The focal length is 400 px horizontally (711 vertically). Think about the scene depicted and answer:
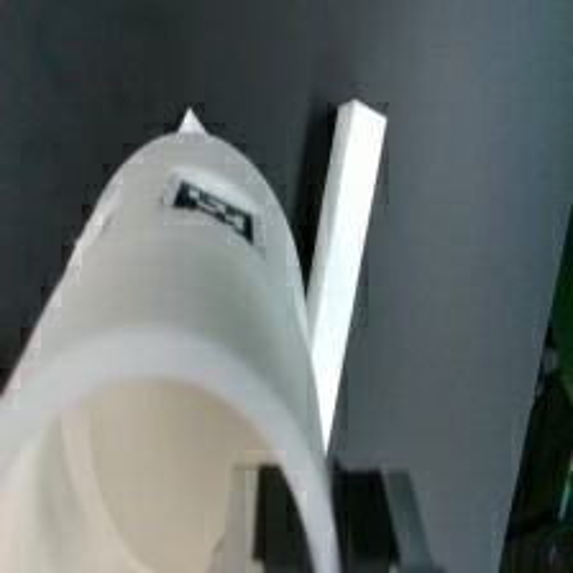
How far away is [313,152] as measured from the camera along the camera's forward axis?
256 mm

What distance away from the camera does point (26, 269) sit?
23.1 centimetres

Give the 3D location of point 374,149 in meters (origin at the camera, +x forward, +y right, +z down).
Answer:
(0.231, 0.048, -0.043)

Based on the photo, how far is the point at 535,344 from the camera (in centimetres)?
30.0

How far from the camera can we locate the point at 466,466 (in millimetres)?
298

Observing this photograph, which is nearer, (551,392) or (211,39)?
(211,39)

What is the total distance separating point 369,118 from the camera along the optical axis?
0.229 metres

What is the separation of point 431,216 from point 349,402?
91 millimetres

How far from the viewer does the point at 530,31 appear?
0.276m

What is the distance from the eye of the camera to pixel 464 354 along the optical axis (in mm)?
289

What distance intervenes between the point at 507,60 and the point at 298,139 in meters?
0.148

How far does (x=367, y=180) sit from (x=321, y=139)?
0.129 feet

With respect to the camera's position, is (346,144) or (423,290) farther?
(423,290)

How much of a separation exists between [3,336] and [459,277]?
0.287 meters

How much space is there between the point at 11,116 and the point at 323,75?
0.178 metres

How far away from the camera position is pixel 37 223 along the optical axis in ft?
0.755

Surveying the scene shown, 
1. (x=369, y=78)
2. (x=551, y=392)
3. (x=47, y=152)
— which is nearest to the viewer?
(x=47, y=152)

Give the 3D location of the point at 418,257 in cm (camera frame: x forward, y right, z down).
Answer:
(27.6, 8.7, -1.0)

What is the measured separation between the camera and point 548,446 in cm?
109.3

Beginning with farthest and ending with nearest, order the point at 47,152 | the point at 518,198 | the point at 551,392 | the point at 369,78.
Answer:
1. the point at 551,392
2. the point at 518,198
3. the point at 369,78
4. the point at 47,152

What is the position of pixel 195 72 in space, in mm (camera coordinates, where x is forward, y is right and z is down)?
(239, -56, -69)

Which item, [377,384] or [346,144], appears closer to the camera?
[346,144]

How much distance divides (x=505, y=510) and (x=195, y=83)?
28.2 cm
